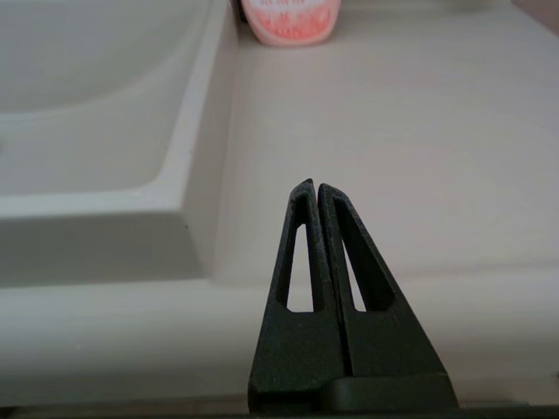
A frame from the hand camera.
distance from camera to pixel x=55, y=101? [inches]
about 17.2 inches

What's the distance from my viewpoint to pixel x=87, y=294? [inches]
about 7.9 inches

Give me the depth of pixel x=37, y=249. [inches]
about 7.4 inches

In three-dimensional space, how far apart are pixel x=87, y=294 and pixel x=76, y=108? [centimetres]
about 31.6 centimetres

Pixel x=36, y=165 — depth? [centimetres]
about 37.9 centimetres

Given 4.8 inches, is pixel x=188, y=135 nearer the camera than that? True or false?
false

